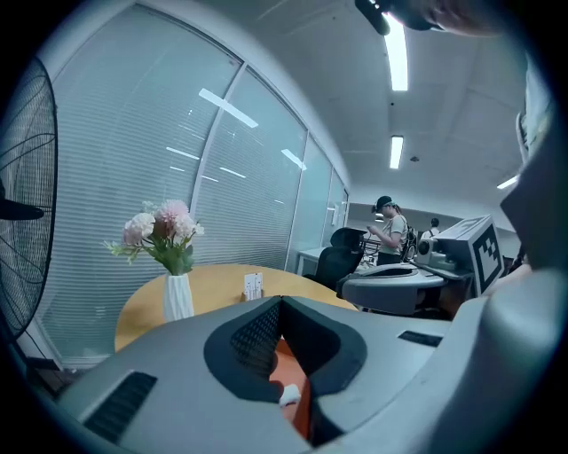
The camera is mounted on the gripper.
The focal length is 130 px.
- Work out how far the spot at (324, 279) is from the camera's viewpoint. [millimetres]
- Approximately 937 millimetres.
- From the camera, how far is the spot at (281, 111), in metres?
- Approximately 1.167 metres.
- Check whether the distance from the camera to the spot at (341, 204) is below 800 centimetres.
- Yes.
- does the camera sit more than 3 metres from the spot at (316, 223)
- No.
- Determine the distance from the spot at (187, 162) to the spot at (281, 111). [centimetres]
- Approximately 114.6 centimetres.
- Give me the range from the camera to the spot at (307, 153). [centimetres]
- Approximately 169.0 centimetres.
